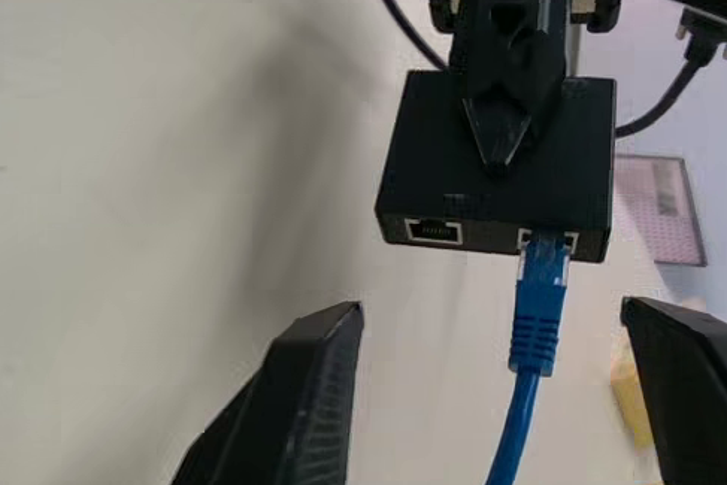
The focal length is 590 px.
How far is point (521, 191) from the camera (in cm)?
13.7
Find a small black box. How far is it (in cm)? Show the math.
Location: (438, 202)
Opposite edges: (387, 161), (611, 171)
Size in pixels = √((611 − 387)² + (171 − 161)²) = 224 px
True size ≈ 5.3 cm
Distance = focal length × true size ÷ size in pixels = 590 × 5.3 ÷ 224 = 14.0 cm
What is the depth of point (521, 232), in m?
0.136
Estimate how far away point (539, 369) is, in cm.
12.7
